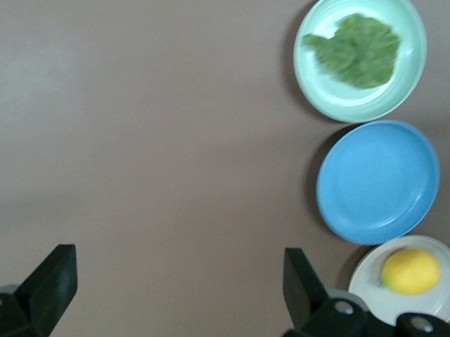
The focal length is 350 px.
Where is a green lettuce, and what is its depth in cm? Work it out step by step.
Location: (360, 54)
Opposite edges: (337, 77), (367, 17)
Span in the image = √((367 − 337)² + (77 − 17)²) = 67 px
Real span ≈ 9.9 cm
Depth = focal length × real span ÷ span in the image = 350 × 9.9 ÷ 67 = 51.7 cm
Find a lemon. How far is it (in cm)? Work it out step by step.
Location: (411, 272)
Opposite edges: (411, 249), (411, 294)
Span in the image = 294 − 249 = 45 px
Real span ≈ 6.9 cm
Depth = focal length × real span ÷ span in the image = 350 × 6.9 ÷ 45 = 53.7 cm
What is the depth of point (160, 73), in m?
0.510
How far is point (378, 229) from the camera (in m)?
0.568
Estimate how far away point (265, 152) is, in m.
0.542
